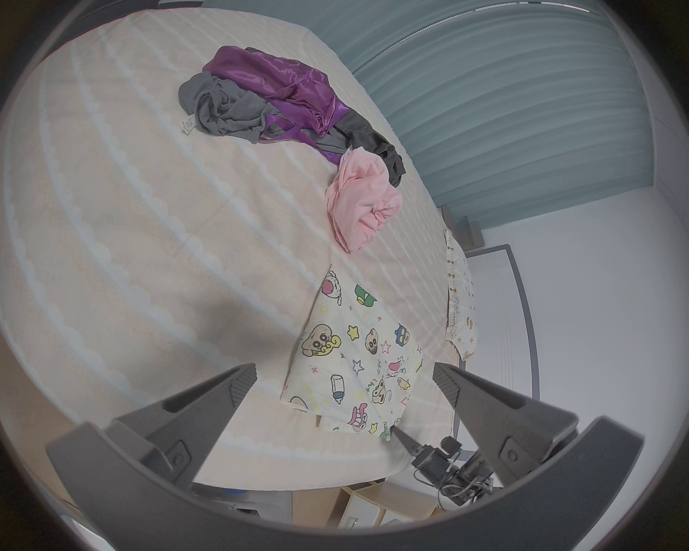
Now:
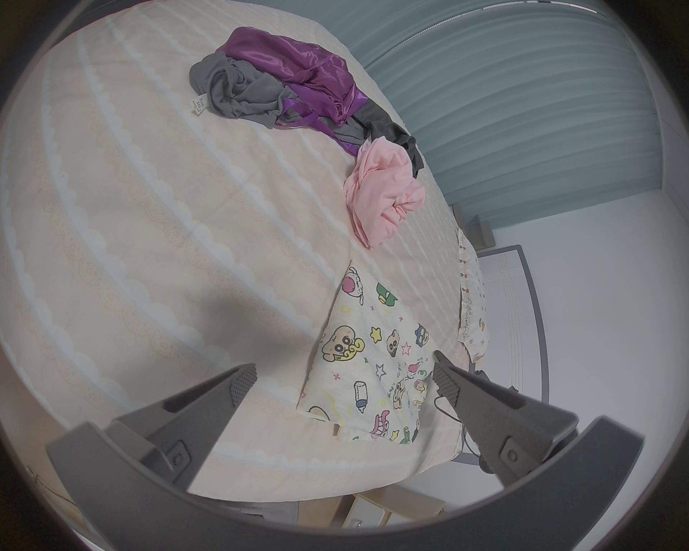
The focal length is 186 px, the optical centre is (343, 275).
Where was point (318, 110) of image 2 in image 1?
[300, 123]
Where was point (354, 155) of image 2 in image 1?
[336, 164]
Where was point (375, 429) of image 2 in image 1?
[353, 420]
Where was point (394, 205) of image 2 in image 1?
[372, 211]
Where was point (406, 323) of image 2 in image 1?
[385, 323]
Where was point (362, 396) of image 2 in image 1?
[339, 388]
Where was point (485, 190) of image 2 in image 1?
[473, 191]
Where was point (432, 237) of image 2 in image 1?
[418, 239]
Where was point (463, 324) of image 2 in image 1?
[451, 323]
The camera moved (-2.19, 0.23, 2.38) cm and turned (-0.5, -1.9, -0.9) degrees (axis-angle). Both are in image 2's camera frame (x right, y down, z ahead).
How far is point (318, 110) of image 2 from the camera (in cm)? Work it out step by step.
Match in image 1: (300, 123)
Lens distortion: too large to triangulate
Estimated depth ≈ 25.2 cm
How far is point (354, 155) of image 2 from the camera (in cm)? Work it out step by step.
Match in image 1: (336, 164)
Lens distortion: too large to triangulate
Estimated depth ≈ 35.8 cm
